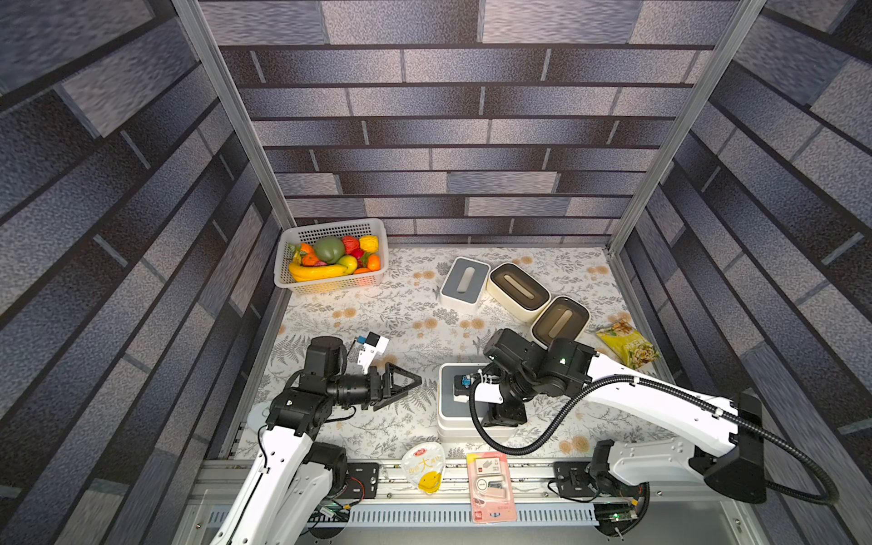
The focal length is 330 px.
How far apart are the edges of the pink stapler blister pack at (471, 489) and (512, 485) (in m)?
0.096
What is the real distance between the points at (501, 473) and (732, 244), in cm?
75.0
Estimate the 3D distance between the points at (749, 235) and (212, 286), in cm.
123.8
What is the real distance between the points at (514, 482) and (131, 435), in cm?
77.1
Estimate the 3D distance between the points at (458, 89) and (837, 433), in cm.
103.1
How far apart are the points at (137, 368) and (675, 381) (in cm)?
129.5
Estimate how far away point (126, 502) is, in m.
0.585
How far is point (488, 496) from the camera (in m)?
0.728
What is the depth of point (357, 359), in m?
0.674
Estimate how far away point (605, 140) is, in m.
0.966
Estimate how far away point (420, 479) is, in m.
0.675
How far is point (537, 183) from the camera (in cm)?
108.2
